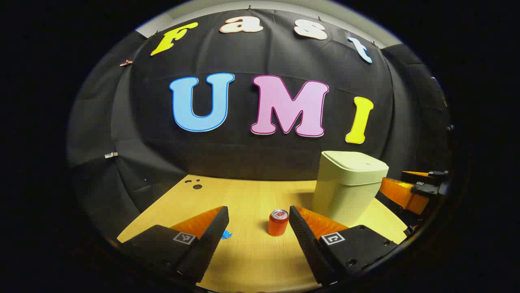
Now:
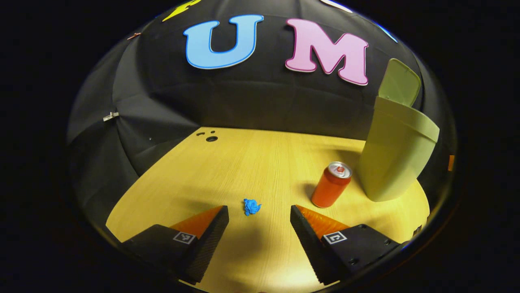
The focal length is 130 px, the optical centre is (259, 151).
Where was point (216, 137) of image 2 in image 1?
[200, 185]
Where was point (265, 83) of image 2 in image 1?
[236, 144]
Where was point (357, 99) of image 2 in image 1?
[315, 149]
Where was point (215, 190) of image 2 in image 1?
hidden
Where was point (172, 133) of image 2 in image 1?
[164, 176]
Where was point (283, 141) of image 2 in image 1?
[253, 188]
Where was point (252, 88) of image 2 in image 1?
[226, 148]
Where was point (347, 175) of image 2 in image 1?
[284, 217]
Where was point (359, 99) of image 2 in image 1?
[317, 149]
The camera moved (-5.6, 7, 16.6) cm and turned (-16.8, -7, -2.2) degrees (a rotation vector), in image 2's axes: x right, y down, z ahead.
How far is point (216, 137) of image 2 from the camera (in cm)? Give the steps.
Same point in image 1: (200, 185)
Lens distortion: too large to triangulate
Estimated depth ~ 54.4 cm
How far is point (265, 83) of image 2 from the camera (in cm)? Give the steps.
Same point in image 1: (236, 144)
Lens distortion: too large to triangulate
Estimated depth ~ 42.6 cm
